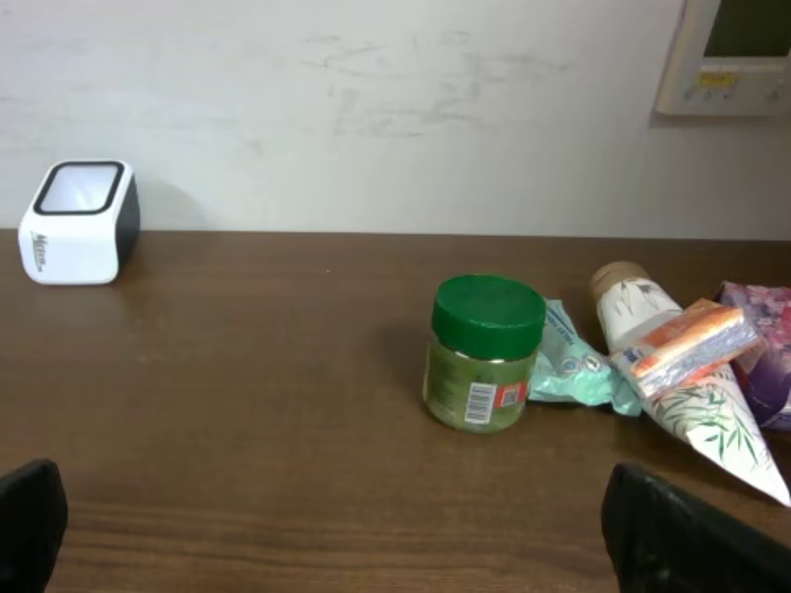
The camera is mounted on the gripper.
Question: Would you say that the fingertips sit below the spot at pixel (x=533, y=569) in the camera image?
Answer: No.

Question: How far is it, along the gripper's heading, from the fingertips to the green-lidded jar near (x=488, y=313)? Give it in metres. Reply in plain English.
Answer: The forward offset of the green-lidded jar near (x=488, y=313) from the gripper's fingertips along the approach axis is 0.21 m.

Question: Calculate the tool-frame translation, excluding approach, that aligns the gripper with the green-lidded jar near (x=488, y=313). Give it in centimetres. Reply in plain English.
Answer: The alignment correction needed for the green-lidded jar near (x=488, y=313) in the gripper's frame is 9 cm right and 7 cm down.

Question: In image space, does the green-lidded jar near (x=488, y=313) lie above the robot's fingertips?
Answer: Yes.

